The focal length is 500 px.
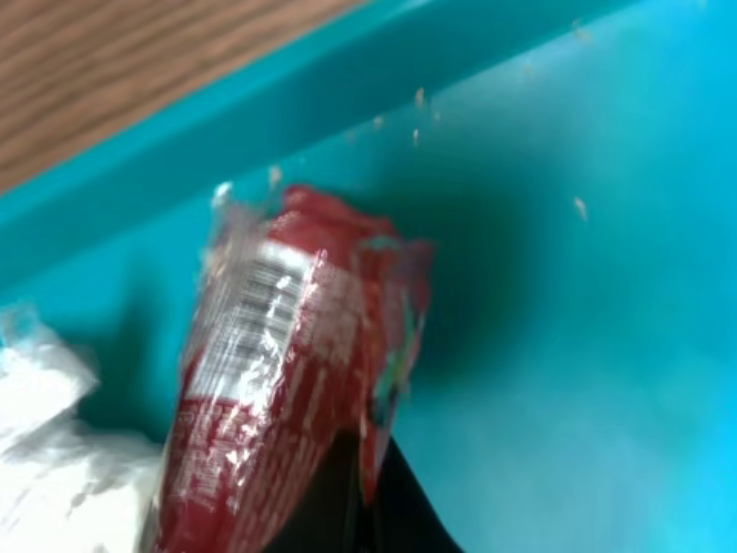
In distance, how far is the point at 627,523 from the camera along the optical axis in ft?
0.347

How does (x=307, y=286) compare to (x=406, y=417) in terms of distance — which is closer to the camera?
(x=307, y=286)

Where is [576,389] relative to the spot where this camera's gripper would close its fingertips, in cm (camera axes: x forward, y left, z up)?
(0.7, -4.4, 1.1)

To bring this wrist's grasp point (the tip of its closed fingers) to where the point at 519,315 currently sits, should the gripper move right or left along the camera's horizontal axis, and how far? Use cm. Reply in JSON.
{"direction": "right", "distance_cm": 3.2}

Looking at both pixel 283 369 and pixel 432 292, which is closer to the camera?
pixel 283 369

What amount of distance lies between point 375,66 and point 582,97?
39 mm

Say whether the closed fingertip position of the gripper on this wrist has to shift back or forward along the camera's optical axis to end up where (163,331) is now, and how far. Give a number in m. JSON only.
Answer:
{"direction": "forward", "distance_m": 0.022}

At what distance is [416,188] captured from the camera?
10.1 cm

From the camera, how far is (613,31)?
0.293 feet

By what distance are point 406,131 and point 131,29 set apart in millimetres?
64

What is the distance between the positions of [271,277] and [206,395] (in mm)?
23

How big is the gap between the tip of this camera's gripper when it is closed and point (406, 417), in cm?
1.8

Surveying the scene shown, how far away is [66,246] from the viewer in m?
0.113

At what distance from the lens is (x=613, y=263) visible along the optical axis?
9.7 centimetres

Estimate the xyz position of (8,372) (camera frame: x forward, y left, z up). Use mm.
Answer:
(100, 73, -20)

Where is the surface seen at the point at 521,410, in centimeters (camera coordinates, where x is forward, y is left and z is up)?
(10.6, -3.2, -2.8)

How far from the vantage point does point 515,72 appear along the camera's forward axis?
94mm

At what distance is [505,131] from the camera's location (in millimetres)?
96

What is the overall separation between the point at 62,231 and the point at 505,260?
95 millimetres

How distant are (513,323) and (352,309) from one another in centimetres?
3.8

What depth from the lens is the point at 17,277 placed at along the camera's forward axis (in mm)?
118

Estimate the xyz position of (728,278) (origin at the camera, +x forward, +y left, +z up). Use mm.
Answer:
(94, -68, 0)

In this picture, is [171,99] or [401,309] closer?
[401,309]

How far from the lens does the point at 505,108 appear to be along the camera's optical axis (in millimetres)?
95

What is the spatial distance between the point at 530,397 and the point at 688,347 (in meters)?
0.032
